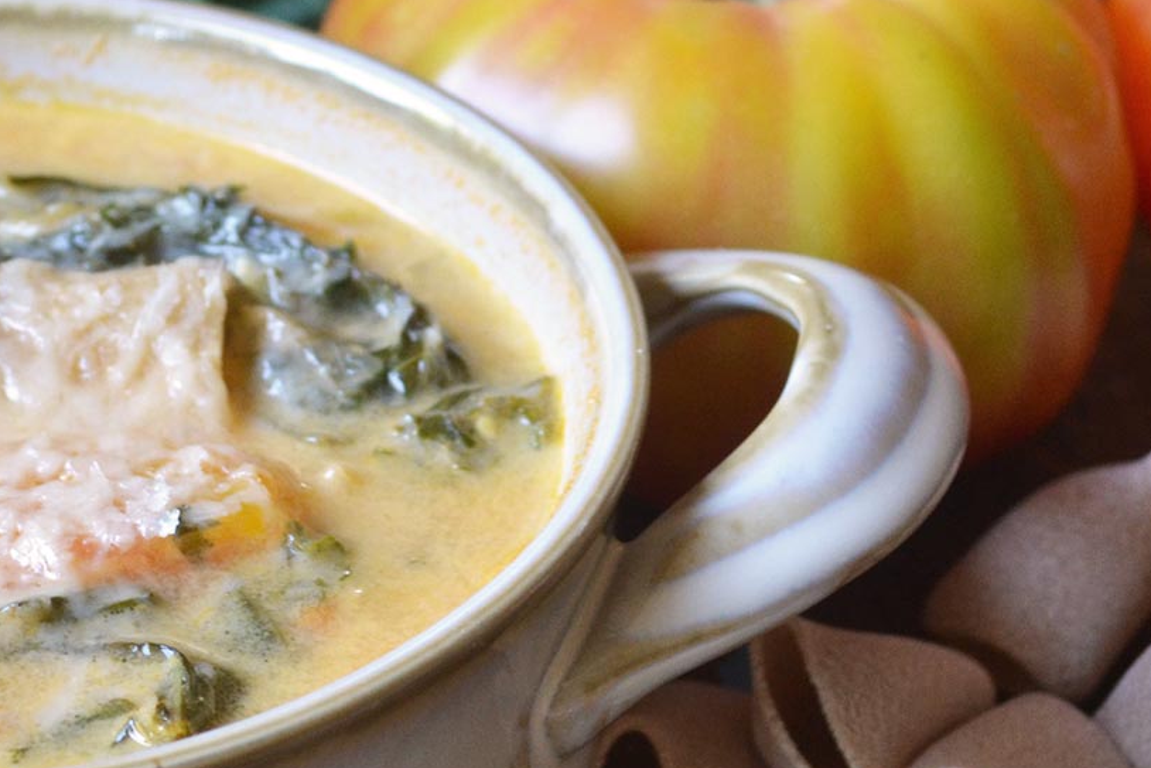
[request] What's the camera depth reading for the bowl handle at (779, 473)? Use mm. Reply in plain English.
[reply] The camera is 379 millimetres from the bowl handle at (779, 473).
